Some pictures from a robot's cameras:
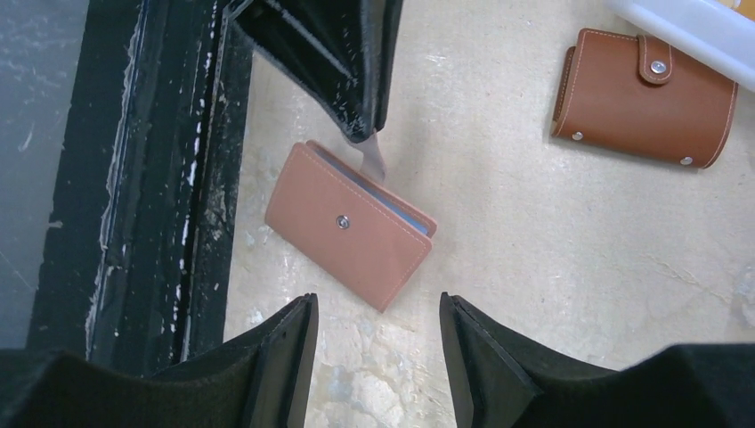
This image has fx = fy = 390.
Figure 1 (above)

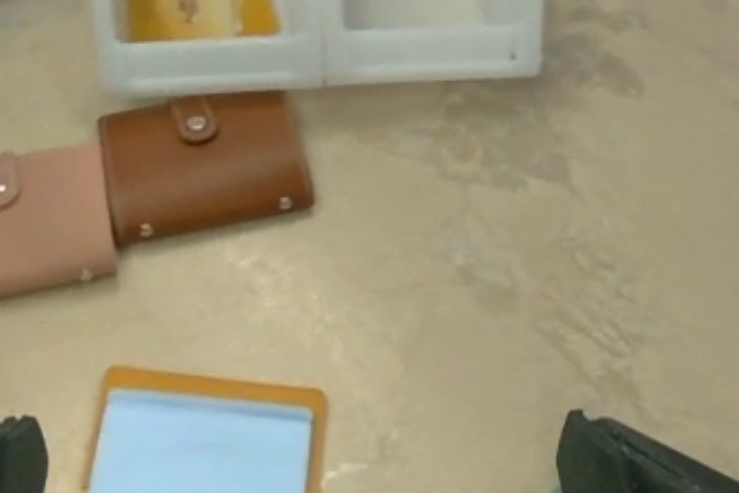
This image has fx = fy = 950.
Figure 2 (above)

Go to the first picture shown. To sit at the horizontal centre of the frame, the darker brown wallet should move left.
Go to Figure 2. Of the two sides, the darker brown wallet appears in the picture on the left.
